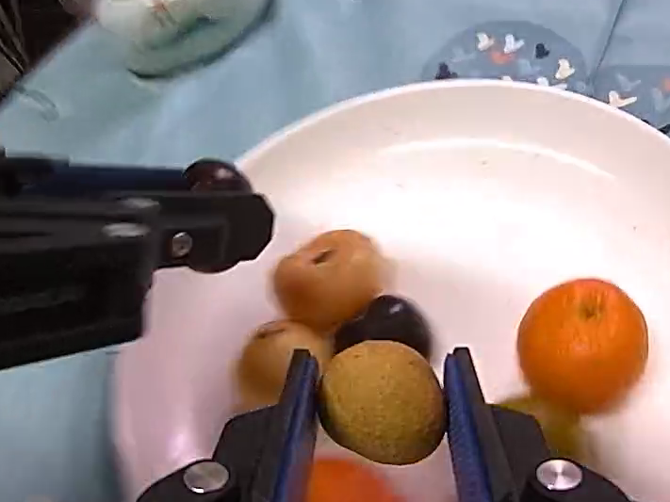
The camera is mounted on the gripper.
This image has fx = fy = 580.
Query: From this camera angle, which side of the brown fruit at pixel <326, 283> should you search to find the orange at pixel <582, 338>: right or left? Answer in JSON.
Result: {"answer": "right"}
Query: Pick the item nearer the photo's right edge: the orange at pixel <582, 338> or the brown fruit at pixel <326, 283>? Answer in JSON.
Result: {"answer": "the orange"}
